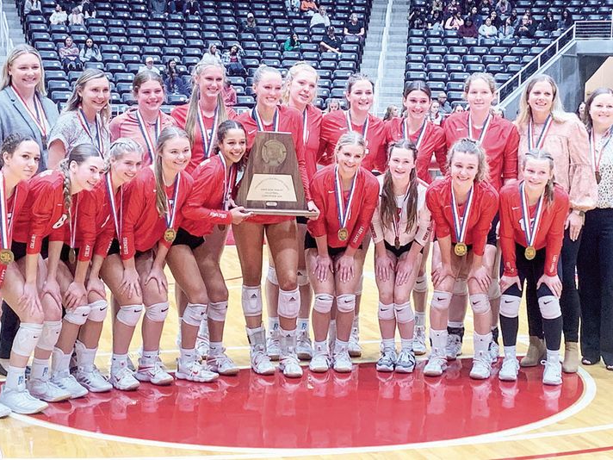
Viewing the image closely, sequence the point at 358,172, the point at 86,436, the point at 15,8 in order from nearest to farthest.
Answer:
the point at 86,436 → the point at 358,172 → the point at 15,8

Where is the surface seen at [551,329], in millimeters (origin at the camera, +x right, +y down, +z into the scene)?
(1184, 481, 4689)

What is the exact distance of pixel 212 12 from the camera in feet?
60.5

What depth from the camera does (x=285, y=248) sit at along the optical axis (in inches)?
189

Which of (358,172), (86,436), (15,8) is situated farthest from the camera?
(15,8)

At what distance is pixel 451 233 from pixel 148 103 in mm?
1567

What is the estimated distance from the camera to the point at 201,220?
14.8 feet

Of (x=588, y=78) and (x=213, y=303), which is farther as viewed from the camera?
(x=588, y=78)

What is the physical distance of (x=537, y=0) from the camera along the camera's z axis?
20.2 meters

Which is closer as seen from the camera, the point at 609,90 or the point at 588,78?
the point at 609,90

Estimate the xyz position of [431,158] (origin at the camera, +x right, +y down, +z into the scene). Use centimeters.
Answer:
(66, -38, 516)

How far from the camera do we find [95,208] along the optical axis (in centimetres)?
422

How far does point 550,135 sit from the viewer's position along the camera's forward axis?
4747mm

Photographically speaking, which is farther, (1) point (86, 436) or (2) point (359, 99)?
(2) point (359, 99)

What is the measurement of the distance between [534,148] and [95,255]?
2161mm

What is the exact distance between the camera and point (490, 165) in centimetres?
485

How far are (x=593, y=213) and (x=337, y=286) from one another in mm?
1327

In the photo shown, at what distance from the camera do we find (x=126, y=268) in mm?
4433

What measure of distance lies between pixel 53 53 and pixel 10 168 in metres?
13.0

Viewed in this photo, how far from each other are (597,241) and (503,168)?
0.60 meters

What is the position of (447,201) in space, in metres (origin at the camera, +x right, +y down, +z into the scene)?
(0.67, -0.14, 4.61)

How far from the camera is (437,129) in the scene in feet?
16.5

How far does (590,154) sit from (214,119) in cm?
183
